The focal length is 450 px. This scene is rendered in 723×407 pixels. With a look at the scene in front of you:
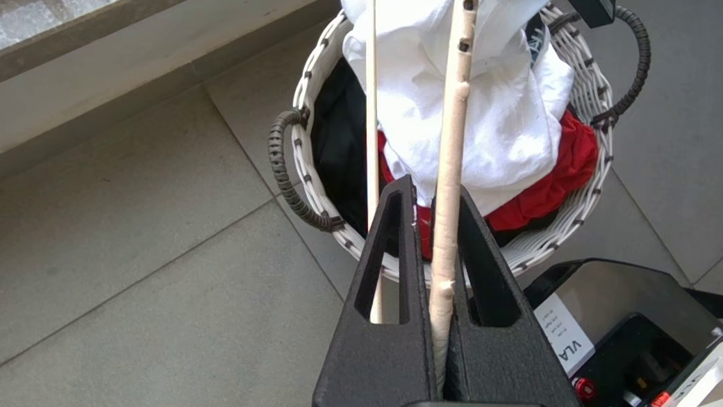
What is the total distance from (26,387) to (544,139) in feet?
2.536

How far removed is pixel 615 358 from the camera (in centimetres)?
57.5

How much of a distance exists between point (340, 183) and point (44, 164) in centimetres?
50.5

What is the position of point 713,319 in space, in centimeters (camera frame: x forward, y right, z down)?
(61.5, 49.7, 16.3)

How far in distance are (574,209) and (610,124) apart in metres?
0.107

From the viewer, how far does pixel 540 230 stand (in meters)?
0.525

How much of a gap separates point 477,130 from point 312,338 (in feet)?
1.607

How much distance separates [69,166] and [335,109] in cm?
47.4

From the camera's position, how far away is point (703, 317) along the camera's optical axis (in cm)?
61.1

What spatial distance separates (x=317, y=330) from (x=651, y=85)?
852mm

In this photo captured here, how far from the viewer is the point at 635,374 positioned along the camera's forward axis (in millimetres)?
582

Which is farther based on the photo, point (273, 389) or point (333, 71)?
point (273, 389)

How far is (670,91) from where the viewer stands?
3.119 feet

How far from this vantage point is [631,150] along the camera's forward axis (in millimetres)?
910

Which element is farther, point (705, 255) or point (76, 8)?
point (705, 255)

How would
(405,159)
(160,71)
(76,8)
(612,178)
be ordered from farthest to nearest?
(612,178), (160,71), (76,8), (405,159)

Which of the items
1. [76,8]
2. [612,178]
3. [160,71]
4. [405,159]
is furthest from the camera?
[612,178]

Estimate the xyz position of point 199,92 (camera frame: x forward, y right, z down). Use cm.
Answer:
(77.8, -27.1, -18.7)

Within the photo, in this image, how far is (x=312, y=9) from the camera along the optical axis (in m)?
0.784

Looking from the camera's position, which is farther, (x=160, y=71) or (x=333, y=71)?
(x=160, y=71)

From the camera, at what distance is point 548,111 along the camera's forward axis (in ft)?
1.340

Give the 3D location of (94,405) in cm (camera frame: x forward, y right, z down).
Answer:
(68.5, -39.5, 30.0)

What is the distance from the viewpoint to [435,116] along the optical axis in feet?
1.353
